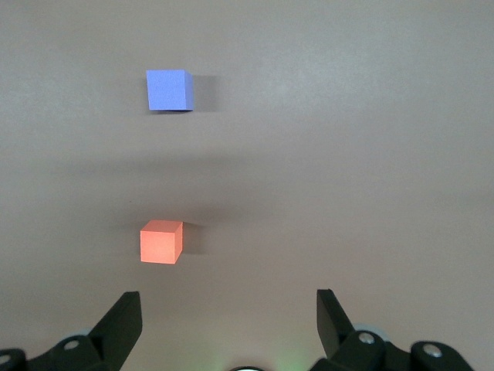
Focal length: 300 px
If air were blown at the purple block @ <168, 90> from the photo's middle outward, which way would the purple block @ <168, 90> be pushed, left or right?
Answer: Left.
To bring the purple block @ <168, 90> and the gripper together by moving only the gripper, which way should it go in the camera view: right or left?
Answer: Left.
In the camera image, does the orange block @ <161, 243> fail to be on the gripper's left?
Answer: No.
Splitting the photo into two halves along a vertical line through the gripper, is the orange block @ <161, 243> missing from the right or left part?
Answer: Right.
